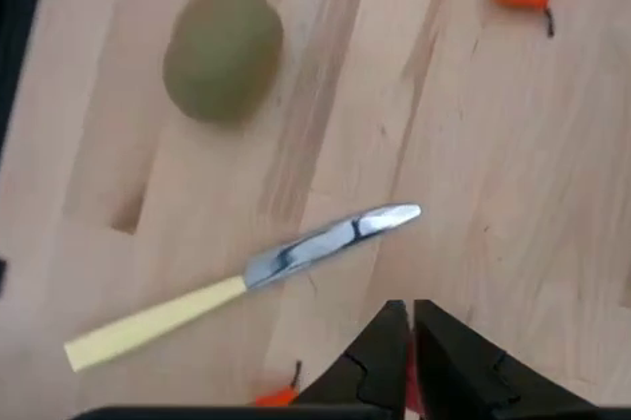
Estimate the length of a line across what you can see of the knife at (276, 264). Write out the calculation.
Physical size: about 21.4 cm
Opposite edges: (68, 360), (409, 204)
Size in the image = sqrt((409 - 68)^2 + (360 - 204)^2) = 375 px
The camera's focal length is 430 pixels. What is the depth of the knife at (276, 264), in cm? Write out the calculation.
Depth = focal length * physical size / size in the image = 430 * 21.4 / 375 = 24.5 cm
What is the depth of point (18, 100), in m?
0.256
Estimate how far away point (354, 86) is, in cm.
24.8
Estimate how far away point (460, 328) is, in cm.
8.6
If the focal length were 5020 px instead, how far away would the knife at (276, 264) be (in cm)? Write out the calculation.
Depth = focal length * physical size / size in the image = 5020 * 21.4 / 375 = 286.5 cm
